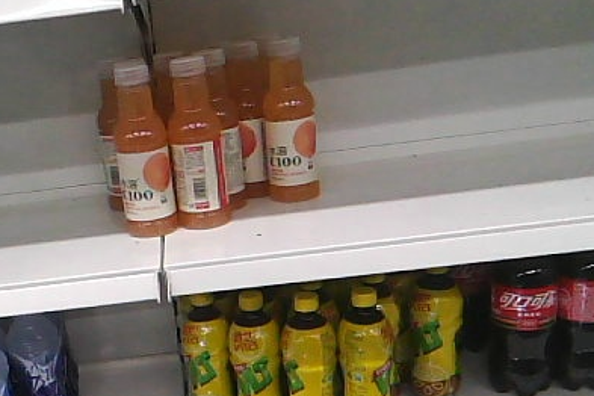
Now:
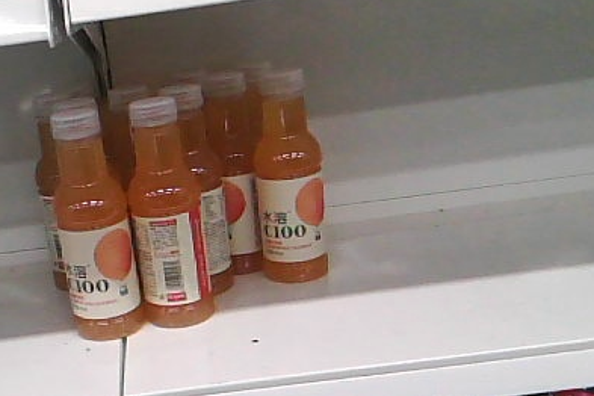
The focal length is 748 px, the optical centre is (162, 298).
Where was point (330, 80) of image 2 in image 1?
[326, 50]
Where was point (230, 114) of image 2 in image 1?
[245, 72]
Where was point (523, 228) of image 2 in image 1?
[474, 165]
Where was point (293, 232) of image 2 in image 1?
[292, 161]
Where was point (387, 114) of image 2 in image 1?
[372, 77]
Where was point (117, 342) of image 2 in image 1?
[157, 238]
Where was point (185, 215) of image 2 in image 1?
[209, 143]
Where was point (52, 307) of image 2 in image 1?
[109, 220]
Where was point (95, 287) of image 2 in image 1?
[143, 196]
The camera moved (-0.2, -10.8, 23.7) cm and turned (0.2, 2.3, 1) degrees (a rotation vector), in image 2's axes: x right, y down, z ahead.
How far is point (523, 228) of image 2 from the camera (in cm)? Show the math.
In image 1: (474, 165)
Lens distortion: small
Without the rotation = (474, 165) rotated by (-0.2, -2.3, -1) degrees = (437, 165)
Disparity in x = 437 - 523 = -86 px
Pixels from centre = 437 - 162 = 275 px
Depth = (focal length * move right - pixels from centre * move ahead) / disparity = (748 * (-0.2) - 275 * 23.7) / (-86) = (-149.6 - 6517.5) / (-86) = -6667.1 / (-86) = 77.5 cm
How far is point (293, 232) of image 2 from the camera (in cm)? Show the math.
In image 1: (292, 161)
Lens distortion: small
Without the rotation = (292, 161) rotated by (-0.2, -2.3, -1) degrees = (259, 163)
Disparity in y = 163 - 232 = -69 px
Pixels from centre = 163 - 298 = -135 px
Depth = (focal length * move down - pixels from centre * move ahead) / disparity = (748 * (-10.8) - (-135) * 23.7) / (-69) = (-8078.4 - (-3199.5)) / (-69) = -4878.9 / (-69) = 70.7 cm
